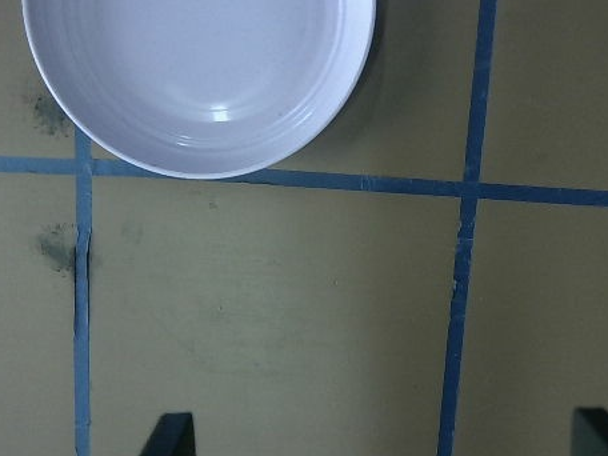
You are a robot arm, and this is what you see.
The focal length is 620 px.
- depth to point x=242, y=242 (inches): 15.5
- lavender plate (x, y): x=200, y=20
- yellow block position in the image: can't see any yellow block
